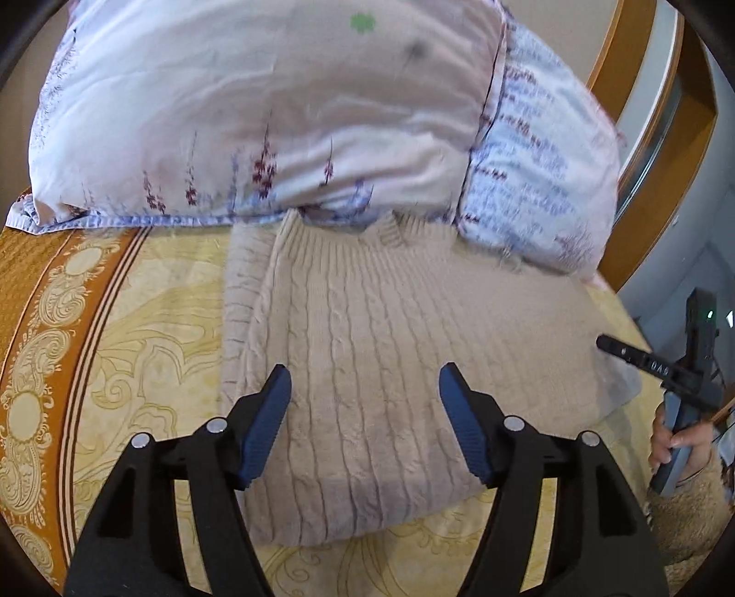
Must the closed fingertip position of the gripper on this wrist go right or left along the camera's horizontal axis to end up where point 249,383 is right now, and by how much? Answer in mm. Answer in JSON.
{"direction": "left", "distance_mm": 59}

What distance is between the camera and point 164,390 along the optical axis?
0.123 metres

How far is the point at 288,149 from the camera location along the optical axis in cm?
20.0

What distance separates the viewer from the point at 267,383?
0.320 ft

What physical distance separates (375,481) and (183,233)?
0.245 metres

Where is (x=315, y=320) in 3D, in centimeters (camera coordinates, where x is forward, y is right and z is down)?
(18.0, -3.2, 1.3)

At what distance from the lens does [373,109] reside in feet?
0.678

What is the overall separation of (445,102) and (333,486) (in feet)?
1.079

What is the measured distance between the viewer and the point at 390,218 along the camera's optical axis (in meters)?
0.259

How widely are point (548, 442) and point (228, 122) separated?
0.825 feet

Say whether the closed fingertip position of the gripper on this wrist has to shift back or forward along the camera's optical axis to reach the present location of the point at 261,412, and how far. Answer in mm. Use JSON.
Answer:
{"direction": "back", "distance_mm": 48}

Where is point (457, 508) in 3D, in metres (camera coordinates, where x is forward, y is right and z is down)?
(0.125, 0.053, 0.121)

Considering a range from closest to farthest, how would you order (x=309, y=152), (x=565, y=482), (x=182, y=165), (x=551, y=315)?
(x=565, y=482), (x=182, y=165), (x=309, y=152), (x=551, y=315)

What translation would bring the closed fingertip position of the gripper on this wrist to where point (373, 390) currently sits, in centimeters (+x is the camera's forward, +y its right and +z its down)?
(3.0, 0.5, 1.8)

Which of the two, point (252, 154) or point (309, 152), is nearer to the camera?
point (252, 154)

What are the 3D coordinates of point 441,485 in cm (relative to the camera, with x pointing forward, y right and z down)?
(12.5, 4.1, 10.1)

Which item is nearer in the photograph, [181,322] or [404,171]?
[181,322]

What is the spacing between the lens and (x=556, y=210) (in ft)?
1.021

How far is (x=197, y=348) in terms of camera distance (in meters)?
0.149

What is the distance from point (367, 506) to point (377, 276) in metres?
0.168

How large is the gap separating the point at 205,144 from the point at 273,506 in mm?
231

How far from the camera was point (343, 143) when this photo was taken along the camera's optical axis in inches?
8.53

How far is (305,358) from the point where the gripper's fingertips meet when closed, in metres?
0.045

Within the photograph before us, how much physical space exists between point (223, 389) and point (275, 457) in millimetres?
44

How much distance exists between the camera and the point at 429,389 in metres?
0.170

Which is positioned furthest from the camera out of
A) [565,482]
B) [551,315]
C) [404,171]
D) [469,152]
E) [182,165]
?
[469,152]

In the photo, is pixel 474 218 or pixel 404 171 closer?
pixel 404 171
